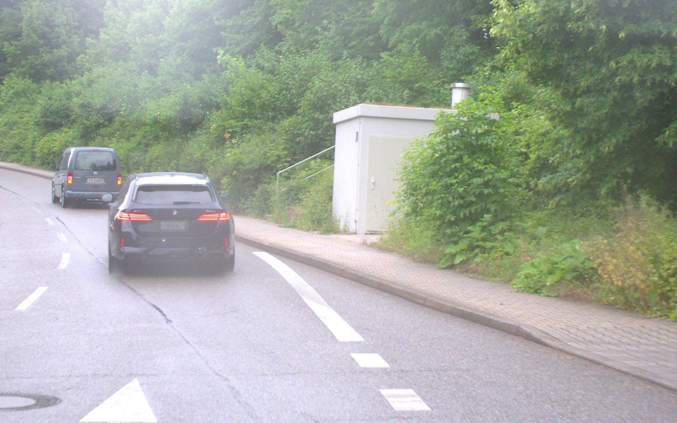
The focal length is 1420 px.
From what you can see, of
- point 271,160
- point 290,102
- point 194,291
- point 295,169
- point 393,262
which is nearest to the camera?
point 194,291

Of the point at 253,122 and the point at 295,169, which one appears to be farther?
the point at 253,122

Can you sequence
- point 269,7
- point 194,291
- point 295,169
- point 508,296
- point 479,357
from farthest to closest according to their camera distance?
point 269,7 → point 295,169 → point 194,291 → point 508,296 → point 479,357

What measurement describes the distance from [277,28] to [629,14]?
37.3m

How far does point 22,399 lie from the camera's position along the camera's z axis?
9.64 m

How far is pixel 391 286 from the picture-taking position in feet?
61.9

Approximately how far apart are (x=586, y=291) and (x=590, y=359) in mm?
4472

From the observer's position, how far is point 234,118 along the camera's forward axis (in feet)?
144

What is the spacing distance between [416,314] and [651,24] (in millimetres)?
5350

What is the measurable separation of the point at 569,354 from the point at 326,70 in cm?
2782

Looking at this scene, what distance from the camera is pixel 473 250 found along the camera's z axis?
69.4ft

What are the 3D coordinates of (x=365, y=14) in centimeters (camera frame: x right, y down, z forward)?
(86, -632, 4575)

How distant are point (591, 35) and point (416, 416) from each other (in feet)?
35.3

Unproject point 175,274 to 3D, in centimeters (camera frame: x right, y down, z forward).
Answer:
(-234, 90, 2039)

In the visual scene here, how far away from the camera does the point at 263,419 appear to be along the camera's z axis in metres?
9.31

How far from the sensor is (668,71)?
58.9 ft

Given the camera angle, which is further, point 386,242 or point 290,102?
point 290,102

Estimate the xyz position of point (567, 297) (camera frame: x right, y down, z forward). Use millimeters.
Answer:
(2777, 1035, 17267)

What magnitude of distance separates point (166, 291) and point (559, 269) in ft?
16.5

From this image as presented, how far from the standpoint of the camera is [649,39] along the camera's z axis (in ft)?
61.6

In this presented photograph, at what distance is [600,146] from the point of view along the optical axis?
64.0 feet

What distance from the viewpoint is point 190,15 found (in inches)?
2489

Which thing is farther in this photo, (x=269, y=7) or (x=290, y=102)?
(x=269, y=7)
